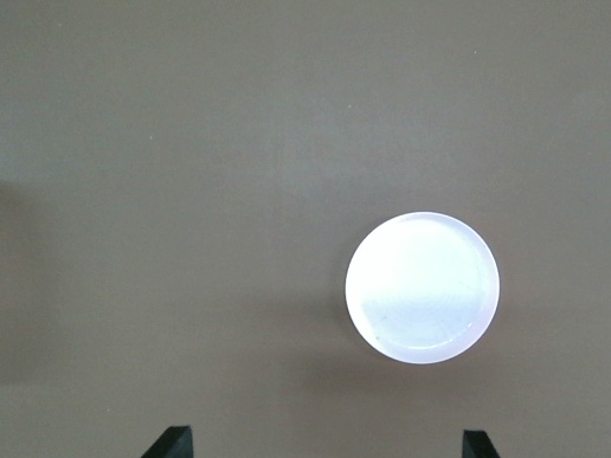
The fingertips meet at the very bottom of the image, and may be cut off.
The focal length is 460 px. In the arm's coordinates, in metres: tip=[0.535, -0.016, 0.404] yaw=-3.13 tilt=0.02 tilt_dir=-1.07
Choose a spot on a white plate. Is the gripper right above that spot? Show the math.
White plate: pixel (423, 284)
Where the gripper would land: (353, 291)
Offset right in the picture ≈ 0.086 m
Offset up in the picture ≈ 0.006 m
Picture right, in the arm's axes = (cos(yaw), sin(yaw)) = (cos(-3.13), sin(-3.13)) = (-1.000, -0.012)
Picture up, in the arm's axes = (-sin(yaw), cos(yaw)) = (0.012, -1.000)
Move = offset right * picture right + offset up * picture up = 0.086 * (-1.000, -0.012) + 0.006 * (0.012, -1.000) = (-0.086, -0.007) m
New position = tip + move = (0.535, -0.016) + (-0.086, -0.007) = (0.449, -0.023) m
Distance to move = sqrt((-0.086)^2 + (-0.007)^2) = 0.086 m
Lined up (within 0.02 m)? 0.086 >= 0.02, so no
